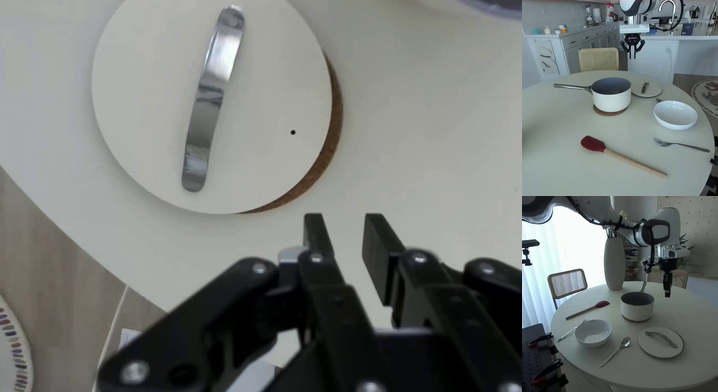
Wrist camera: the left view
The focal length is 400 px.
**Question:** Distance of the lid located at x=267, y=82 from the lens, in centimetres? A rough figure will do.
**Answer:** About 33 cm.

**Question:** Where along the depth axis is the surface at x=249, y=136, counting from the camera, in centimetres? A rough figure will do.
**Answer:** Estimated at 35 cm.

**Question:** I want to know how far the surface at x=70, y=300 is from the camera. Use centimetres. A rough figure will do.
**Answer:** The camera is 145 cm from the surface at x=70, y=300.

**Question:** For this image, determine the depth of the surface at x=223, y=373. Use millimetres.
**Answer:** It's 101 mm away.

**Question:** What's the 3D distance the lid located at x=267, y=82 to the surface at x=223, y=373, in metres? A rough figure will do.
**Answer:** Estimated: 0.27 m.

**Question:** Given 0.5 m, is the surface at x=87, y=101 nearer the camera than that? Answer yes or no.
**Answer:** yes

